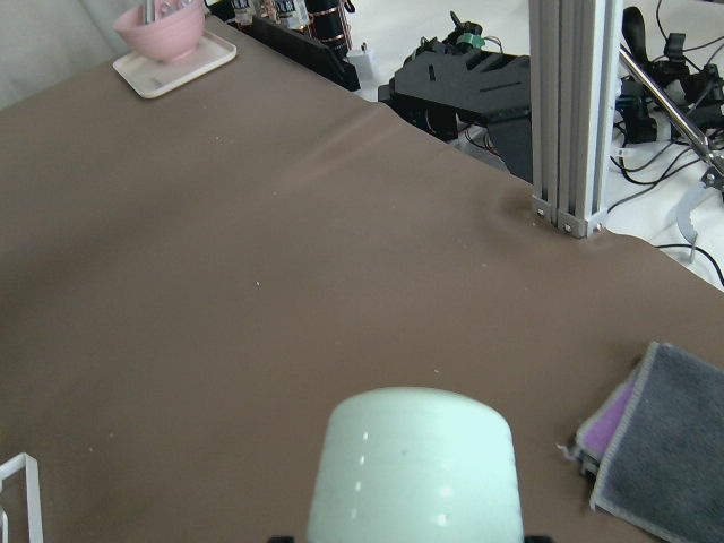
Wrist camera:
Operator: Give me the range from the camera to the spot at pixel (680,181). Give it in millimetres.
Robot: about 660 millimetres
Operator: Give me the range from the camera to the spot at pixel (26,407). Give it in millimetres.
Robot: about 526 millimetres
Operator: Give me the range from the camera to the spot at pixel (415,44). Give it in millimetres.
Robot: about 1155 millimetres
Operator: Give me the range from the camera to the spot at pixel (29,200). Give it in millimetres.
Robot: about 854 millimetres
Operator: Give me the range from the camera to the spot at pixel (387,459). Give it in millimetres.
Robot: about 135 millimetres
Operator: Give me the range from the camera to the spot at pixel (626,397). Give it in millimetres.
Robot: about 374 millimetres
